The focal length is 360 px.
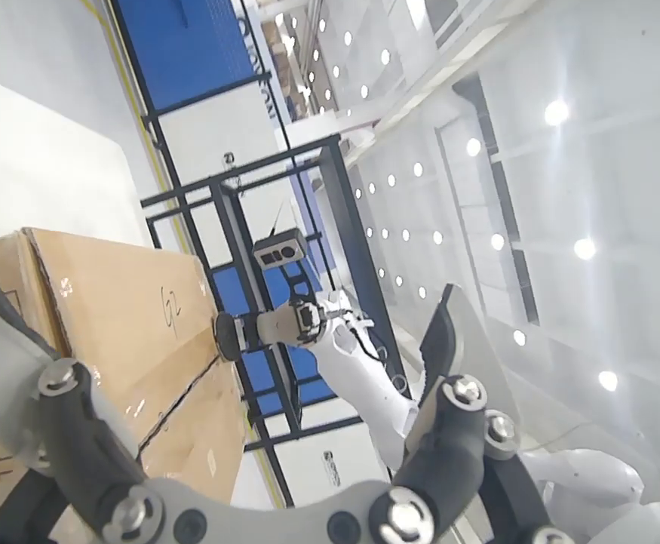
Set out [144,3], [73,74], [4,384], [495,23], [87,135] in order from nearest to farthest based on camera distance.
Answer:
[4,384]
[87,135]
[73,74]
[144,3]
[495,23]

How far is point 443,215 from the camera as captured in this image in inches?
230.28

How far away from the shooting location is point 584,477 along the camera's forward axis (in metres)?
0.55

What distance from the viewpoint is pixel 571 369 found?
488.1cm

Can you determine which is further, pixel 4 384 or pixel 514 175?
pixel 514 175

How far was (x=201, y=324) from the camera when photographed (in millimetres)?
365

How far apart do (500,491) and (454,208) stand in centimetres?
585.0

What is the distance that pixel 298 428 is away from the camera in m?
1.05

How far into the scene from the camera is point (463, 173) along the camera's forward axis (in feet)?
17.49

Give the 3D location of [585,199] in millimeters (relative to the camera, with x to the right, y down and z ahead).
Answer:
(2760, -785, 4282)

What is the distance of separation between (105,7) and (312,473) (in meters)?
4.29

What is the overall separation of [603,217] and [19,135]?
504.6 centimetres

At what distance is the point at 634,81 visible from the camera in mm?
3707

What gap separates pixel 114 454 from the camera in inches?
2.60

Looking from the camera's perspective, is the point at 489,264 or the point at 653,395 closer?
the point at 653,395

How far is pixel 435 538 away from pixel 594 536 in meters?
0.58

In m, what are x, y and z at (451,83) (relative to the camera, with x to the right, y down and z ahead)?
(1.608, -2.507, 5.047)

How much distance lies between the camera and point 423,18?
15.007ft

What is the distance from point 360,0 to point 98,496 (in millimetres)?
6442

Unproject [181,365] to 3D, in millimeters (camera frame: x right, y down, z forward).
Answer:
(-117, 74, 271)

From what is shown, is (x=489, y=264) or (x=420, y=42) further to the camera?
(x=489, y=264)

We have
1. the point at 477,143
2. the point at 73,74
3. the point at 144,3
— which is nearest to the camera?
the point at 73,74

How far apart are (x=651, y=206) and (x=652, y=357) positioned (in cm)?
158.5
